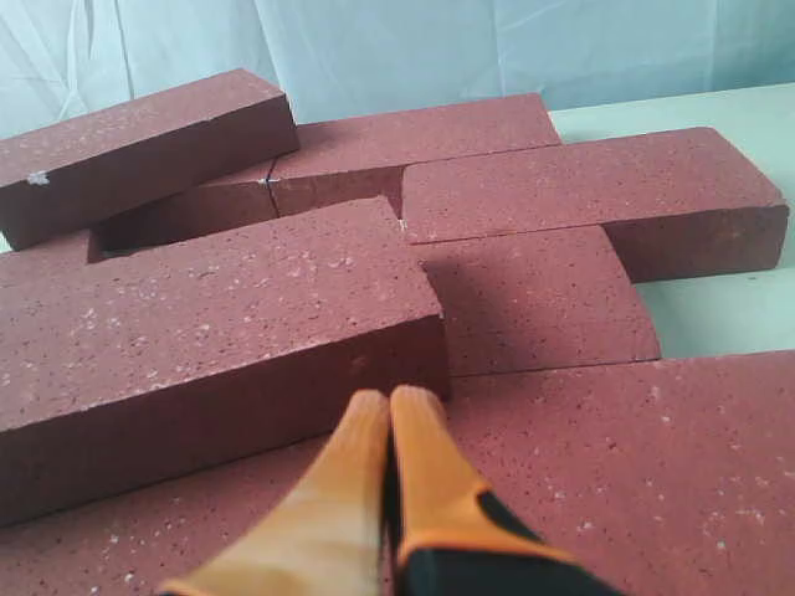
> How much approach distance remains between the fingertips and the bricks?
20.3 centimeters.
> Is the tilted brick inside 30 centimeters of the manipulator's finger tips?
Yep.
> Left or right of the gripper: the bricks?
Right.
